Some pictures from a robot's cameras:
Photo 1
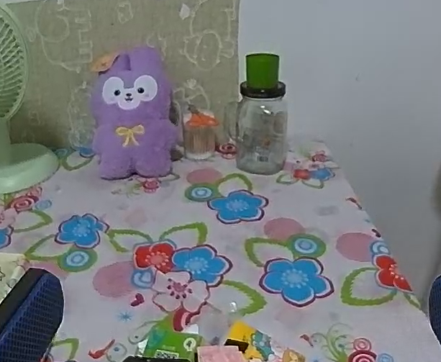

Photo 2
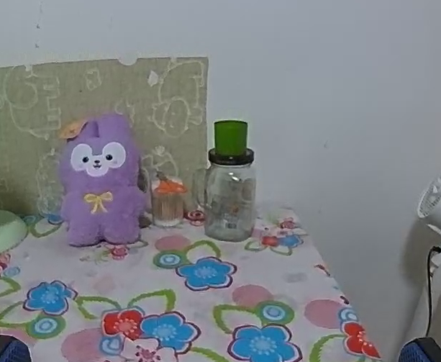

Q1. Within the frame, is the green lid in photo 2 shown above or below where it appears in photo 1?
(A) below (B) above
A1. (A)

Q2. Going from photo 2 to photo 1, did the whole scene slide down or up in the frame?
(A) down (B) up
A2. (B)

